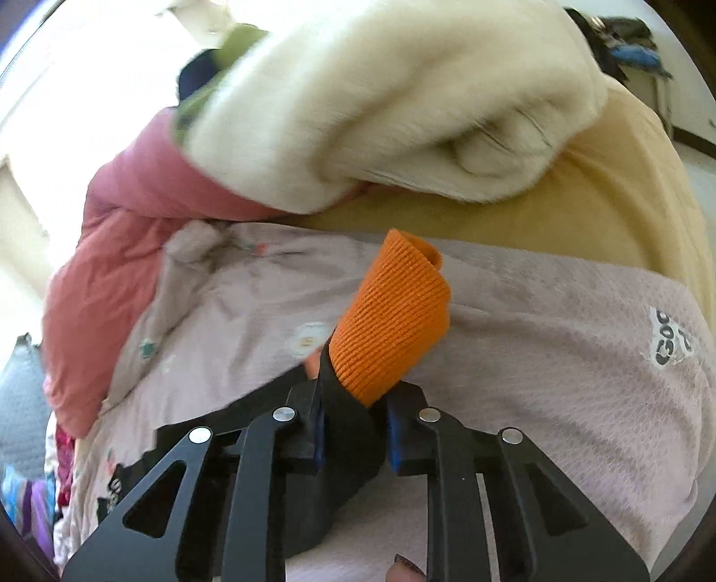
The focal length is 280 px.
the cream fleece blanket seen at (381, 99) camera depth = 4 in.
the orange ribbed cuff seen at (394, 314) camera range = 3 in.
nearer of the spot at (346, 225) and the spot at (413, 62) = The spot at (413, 62).
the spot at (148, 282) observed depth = 14 in.
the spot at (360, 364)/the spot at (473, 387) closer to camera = The spot at (360, 364).
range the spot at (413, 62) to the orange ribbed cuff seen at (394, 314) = 4 in.
